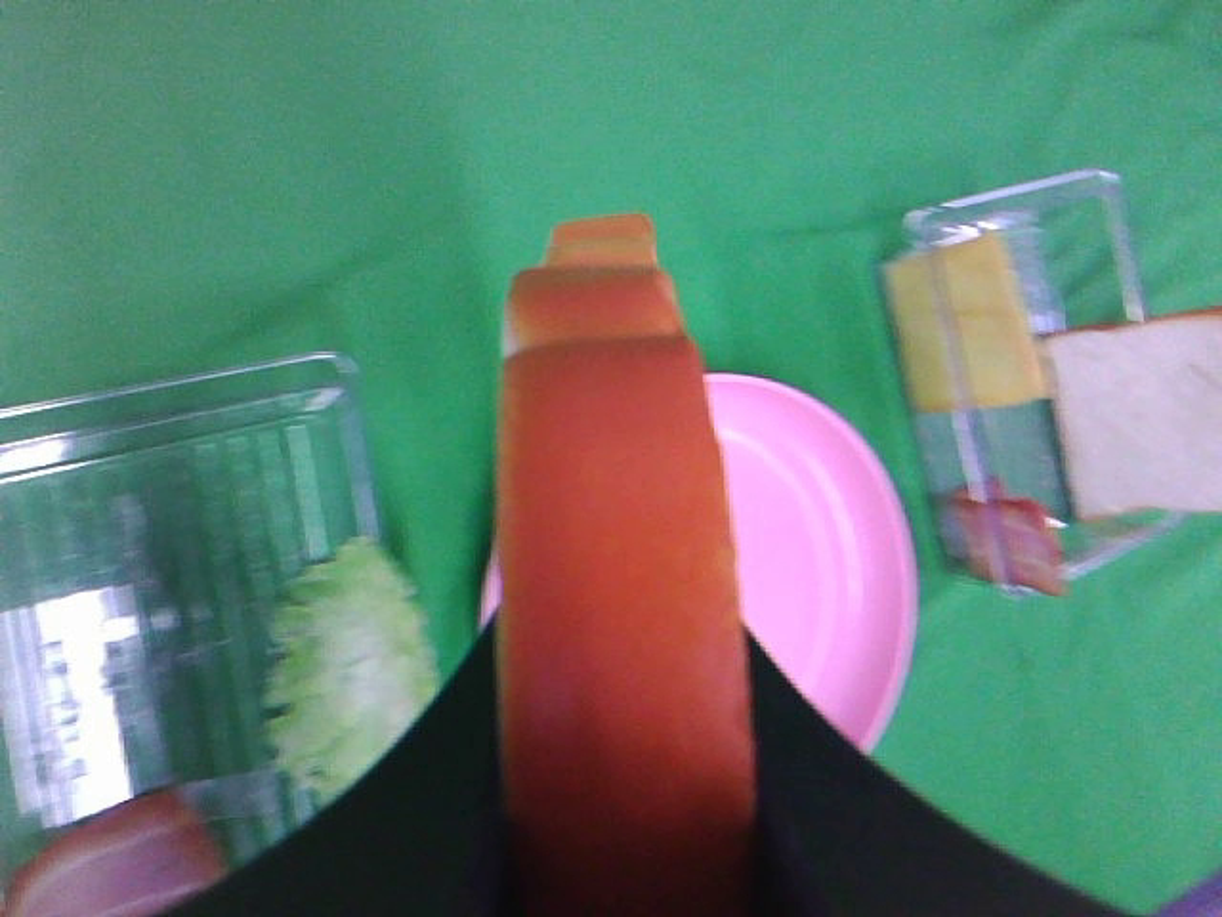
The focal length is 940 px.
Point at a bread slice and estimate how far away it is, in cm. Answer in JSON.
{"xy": [1135, 386], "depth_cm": 48.4}
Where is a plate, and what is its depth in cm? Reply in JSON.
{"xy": [829, 591], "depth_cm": 46.0}
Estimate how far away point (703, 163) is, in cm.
46.1
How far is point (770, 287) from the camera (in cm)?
47.0
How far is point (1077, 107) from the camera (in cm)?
56.1
